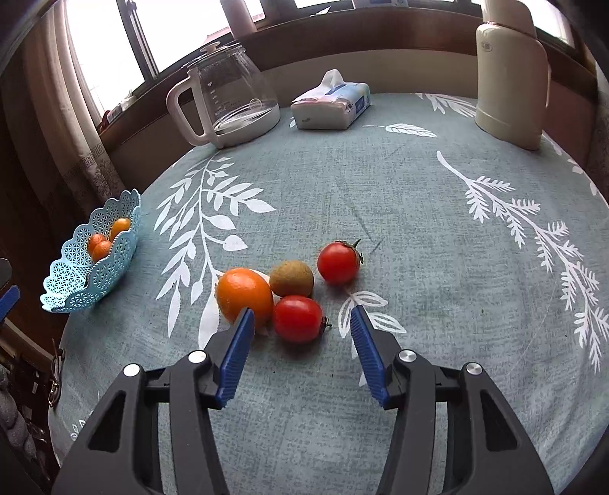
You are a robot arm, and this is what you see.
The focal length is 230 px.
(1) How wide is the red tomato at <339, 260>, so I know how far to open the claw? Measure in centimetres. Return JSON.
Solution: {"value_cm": 3.0}
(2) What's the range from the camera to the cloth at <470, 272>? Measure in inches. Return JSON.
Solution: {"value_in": 5.1}
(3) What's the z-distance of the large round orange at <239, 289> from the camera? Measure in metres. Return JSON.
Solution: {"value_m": 0.136}
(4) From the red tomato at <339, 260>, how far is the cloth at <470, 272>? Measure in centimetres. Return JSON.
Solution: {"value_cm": 9.4}
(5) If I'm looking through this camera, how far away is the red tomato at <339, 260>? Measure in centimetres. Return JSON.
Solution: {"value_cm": 14.5}
